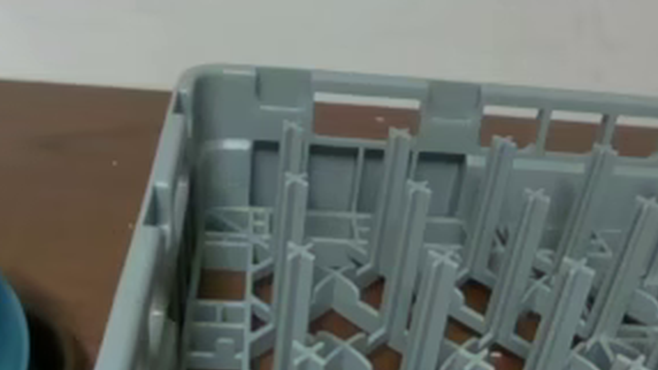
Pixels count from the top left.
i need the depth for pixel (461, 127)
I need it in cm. About 41.7 centimetres.
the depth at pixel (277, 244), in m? About 0.390 metres.
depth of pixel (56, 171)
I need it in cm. About 47.8 centimetres.
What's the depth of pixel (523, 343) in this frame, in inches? About 14.2 inches.
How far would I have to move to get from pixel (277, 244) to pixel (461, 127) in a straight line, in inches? About 4.8 inches.
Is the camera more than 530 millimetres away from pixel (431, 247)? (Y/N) N.
